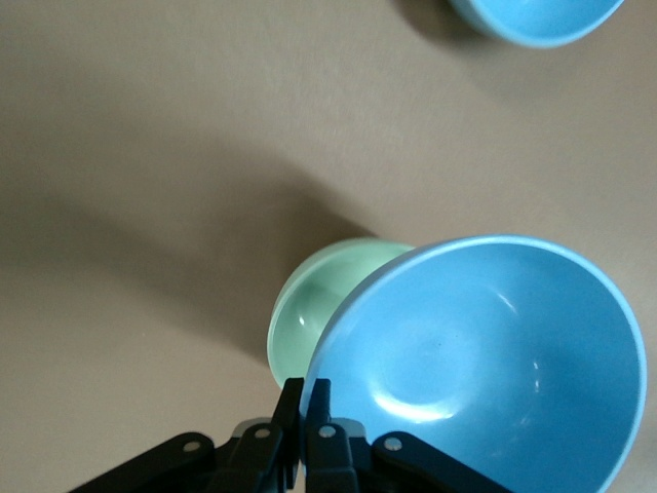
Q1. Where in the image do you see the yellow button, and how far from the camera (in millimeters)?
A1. This photo doesn't show any yellow button.

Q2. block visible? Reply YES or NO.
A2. NO

